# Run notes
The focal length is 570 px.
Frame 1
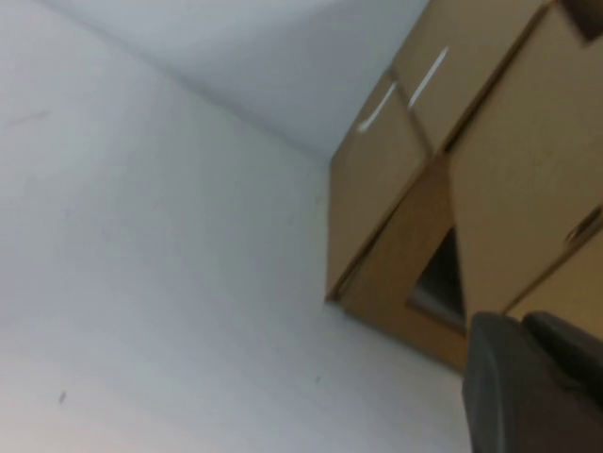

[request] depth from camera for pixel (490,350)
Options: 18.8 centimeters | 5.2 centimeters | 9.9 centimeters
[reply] 9.9 centimeters
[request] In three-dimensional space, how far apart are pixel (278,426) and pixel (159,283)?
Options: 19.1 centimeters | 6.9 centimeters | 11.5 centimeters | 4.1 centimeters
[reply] 11.5 centimeters
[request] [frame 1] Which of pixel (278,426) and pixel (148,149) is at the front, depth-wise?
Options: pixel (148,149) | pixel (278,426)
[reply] pixel (278,426)
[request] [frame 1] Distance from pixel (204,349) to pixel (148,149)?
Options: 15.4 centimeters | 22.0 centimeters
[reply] 22.0 centimeters
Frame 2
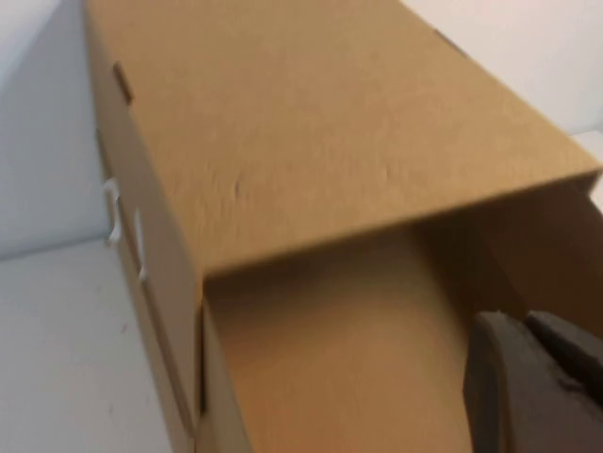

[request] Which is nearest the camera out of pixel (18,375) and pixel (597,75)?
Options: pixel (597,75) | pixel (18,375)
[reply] pixel (18,375)
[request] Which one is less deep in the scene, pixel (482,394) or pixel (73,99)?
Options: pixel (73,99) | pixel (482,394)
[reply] pixel (482,394)
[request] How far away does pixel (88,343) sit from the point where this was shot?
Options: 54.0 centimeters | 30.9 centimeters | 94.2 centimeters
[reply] 54.0 centimeters
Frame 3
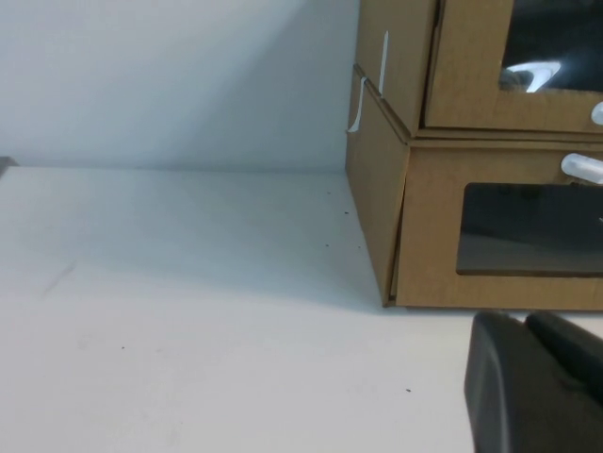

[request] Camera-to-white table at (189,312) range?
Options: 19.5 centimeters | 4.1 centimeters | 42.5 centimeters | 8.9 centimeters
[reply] 42.5 centimeters
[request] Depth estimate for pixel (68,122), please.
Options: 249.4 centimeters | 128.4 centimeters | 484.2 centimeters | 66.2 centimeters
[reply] 66.2 centimeters
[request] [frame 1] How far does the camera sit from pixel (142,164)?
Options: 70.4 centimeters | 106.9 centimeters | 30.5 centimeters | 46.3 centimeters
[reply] 46.3 centimeters
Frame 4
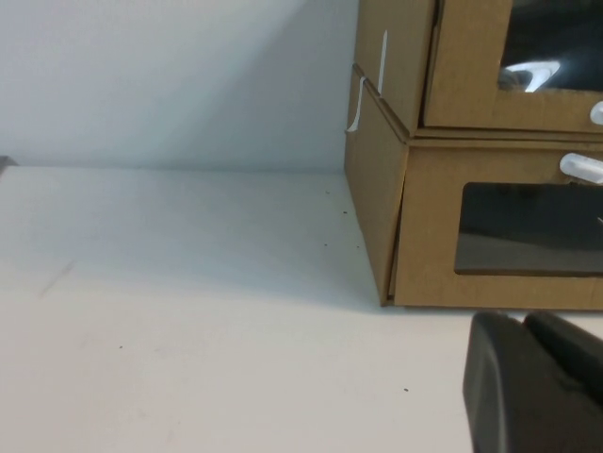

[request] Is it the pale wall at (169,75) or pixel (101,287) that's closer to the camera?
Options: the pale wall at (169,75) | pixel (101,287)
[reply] pixel (101,287)
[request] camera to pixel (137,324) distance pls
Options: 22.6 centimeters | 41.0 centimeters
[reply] 41.0 centimeters
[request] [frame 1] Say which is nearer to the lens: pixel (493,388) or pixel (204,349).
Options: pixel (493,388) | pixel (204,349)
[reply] pixel (493,388)
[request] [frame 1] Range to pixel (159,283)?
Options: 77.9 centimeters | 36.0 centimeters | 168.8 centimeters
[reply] 36.0 centimeters
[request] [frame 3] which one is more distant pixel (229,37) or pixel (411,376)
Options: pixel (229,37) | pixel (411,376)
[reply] pixel (229,37)
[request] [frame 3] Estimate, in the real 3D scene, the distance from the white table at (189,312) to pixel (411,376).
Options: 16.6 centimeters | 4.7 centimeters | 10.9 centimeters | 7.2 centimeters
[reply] 16.6 centimeters
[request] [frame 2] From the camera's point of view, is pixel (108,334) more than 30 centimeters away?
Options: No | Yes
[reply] Yes
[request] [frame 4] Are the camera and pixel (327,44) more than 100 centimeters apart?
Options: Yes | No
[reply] No
